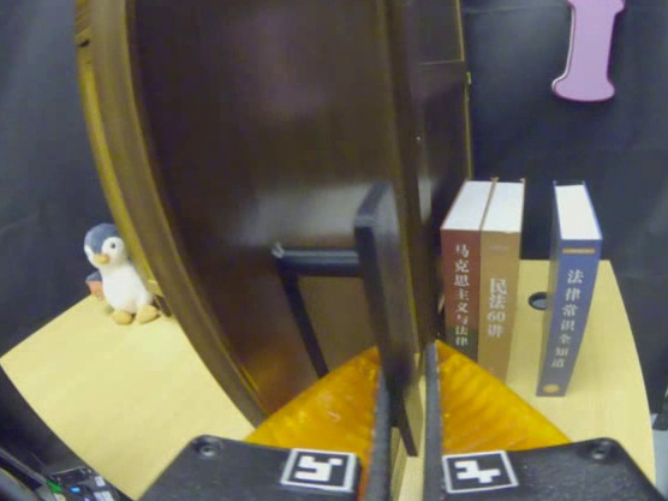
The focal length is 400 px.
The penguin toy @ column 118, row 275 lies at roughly 74.4 cm from the camera.
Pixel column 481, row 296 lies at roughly 40.8 cm from the camera.
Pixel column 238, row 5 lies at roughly 10.9 cm from the camera.
